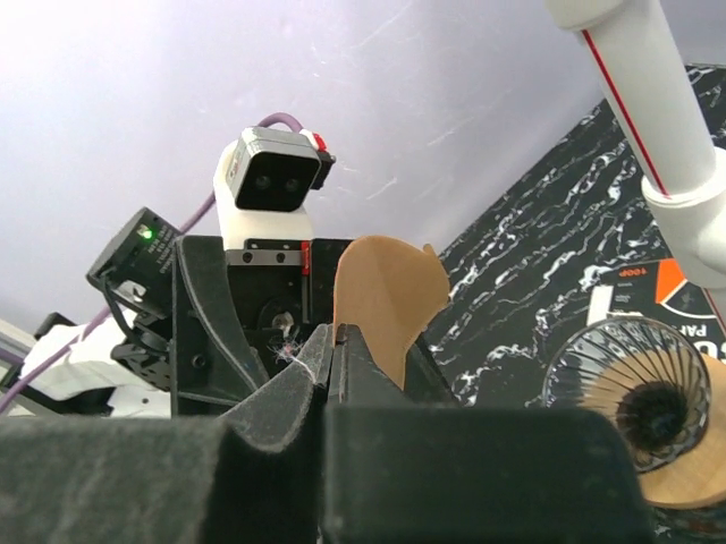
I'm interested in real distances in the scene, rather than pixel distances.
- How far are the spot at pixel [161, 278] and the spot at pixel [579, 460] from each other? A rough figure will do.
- Approximately 31 cm.
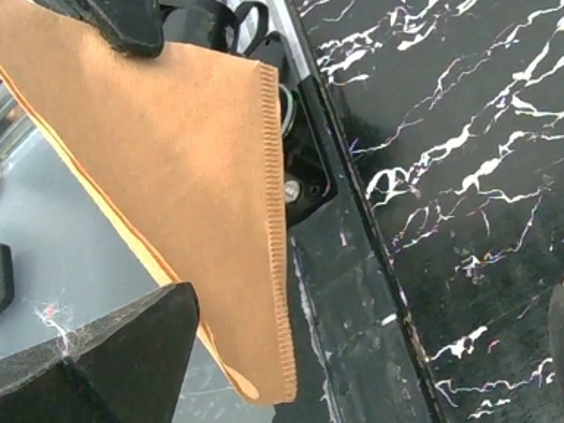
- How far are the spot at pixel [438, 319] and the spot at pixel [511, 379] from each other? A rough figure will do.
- Approximately 6 cm.
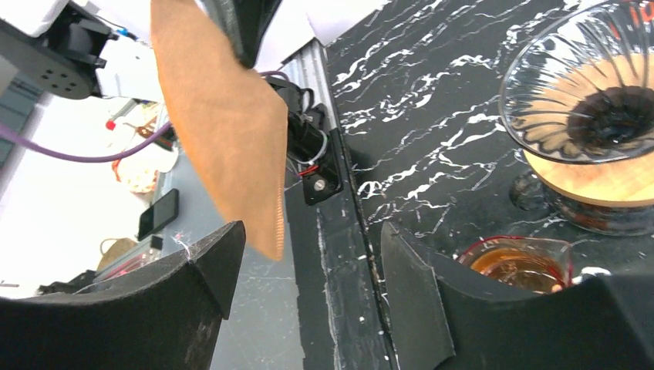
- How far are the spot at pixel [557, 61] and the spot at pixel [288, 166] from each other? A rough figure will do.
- Approximately 44 cm.
